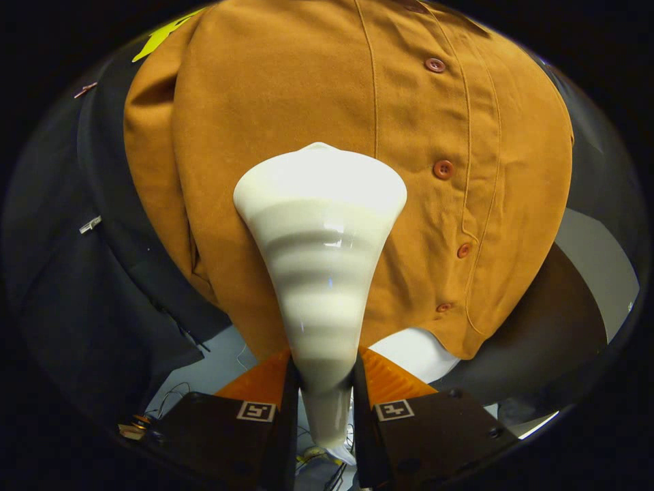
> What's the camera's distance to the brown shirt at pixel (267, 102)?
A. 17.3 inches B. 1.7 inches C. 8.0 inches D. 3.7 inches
D
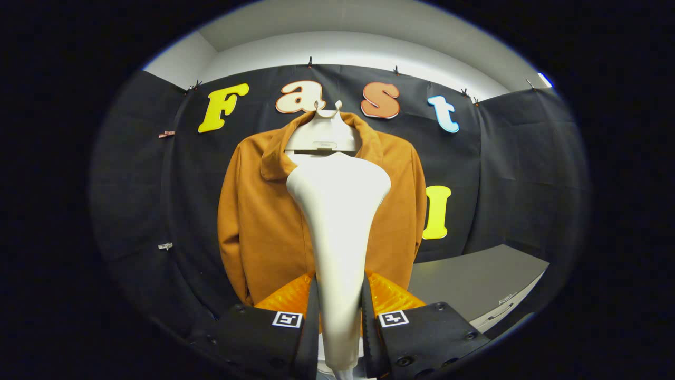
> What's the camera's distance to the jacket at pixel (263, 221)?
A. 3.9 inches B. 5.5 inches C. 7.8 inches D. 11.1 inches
D
